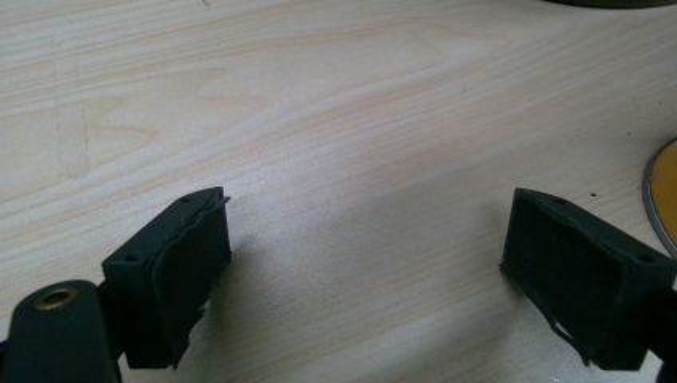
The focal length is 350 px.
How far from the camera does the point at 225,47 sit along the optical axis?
154 mm

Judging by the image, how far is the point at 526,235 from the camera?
89 millimetres

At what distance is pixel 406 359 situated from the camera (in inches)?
3.99

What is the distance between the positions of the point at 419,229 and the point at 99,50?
15.8 cm

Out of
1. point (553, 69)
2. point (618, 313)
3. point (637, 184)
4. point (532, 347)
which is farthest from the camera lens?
point (553, 69)

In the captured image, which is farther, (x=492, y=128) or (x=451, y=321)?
(x=492, y=128)

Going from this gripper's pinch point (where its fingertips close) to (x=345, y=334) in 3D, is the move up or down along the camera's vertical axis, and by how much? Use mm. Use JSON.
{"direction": "down", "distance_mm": 35}

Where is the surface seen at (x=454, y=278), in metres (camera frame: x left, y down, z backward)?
(-0.037, 0.028, -0.112)

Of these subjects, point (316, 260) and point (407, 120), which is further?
point (407, 120)

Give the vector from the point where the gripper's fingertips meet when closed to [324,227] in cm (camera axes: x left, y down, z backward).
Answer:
(1.4, 0.5, -0.4)

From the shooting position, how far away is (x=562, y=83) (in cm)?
14.3

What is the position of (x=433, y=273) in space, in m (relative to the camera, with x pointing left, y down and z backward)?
(-0.031, 0.027, -0.112)

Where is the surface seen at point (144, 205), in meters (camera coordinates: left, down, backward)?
(0.067, 0.005, -0.119)

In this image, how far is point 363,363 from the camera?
10.1 cm

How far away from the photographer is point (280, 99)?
140 millimetres

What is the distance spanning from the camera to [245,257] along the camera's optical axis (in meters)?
0.113

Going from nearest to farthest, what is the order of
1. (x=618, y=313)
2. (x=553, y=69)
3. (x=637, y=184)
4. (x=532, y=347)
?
(x=618, y=313), (x=532, y=347), (x=637, y=184), (x=553, y=69)

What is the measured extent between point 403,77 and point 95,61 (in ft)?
0.439

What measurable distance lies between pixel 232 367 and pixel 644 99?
18.4cm

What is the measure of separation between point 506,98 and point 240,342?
0.439 feet

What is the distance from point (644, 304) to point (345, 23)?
0.149m

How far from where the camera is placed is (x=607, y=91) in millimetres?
142

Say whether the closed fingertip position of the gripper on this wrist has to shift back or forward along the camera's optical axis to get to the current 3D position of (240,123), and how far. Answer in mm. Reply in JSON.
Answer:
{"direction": "forward", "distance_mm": 21}

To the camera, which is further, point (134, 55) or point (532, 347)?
point (134, 55)

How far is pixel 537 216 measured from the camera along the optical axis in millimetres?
84

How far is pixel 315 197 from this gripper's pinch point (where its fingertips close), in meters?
0.020

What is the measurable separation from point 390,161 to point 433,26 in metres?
0.077
